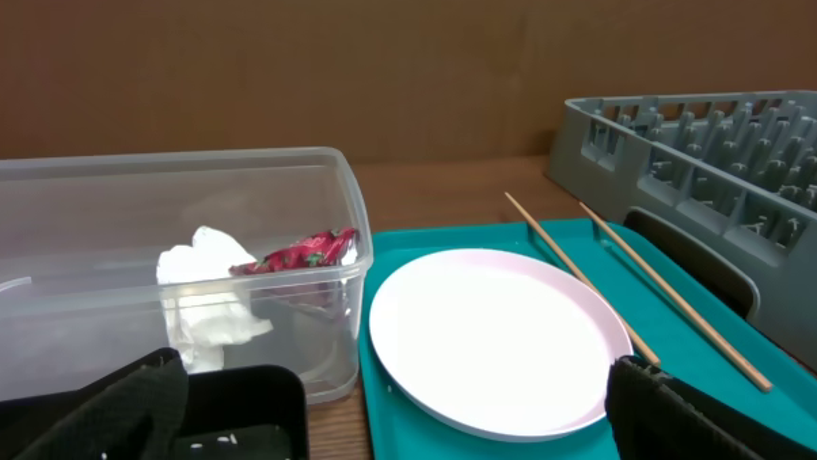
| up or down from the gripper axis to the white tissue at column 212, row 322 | down |
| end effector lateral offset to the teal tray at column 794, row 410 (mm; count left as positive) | -264 |
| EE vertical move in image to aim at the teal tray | down |
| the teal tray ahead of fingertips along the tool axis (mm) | 135 |
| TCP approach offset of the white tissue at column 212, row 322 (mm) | 118 |
